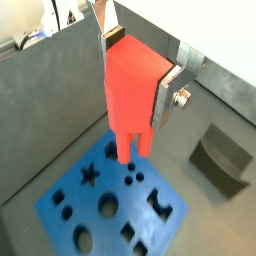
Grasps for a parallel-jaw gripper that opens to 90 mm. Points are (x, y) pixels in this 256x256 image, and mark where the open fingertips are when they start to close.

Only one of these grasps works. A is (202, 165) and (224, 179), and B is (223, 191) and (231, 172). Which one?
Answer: B

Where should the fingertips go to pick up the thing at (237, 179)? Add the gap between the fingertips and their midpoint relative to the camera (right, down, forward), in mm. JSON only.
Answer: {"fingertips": [[220, 191], [223, 164]], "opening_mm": 59, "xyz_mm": [232, 87, 371]}

